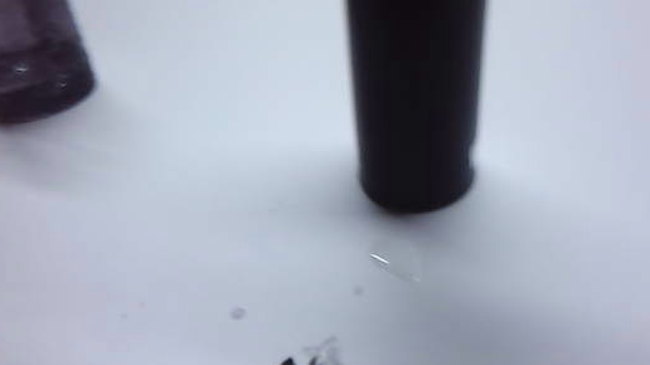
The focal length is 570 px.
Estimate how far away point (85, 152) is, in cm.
36.4
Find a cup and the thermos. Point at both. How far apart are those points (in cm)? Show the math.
Cup: pixel (22, 33), depth ≈ 37.0 cm
Thermos: pixel (415, 28), depth ≈ 23.4 cm
Offset across the image ≈ 24.0 cm
Depth offset = 37.0 - 23.4 = 13.6 cm
Distance = sqrt(offset across the image^2 + depth offset^2) = sqrt(24.0^2 + 13.6^2) = 27.6 cm
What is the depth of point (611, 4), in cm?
47.0
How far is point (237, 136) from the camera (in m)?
0.364
